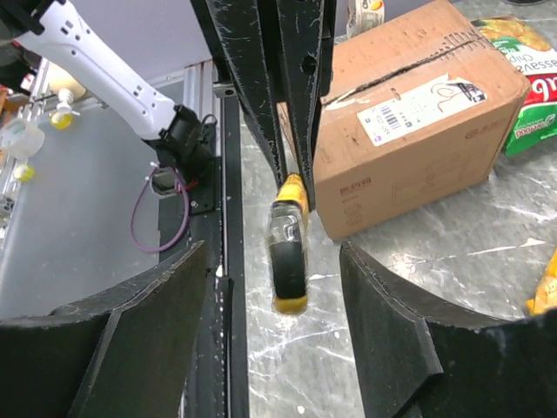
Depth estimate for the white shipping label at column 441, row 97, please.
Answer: 14.7 in.
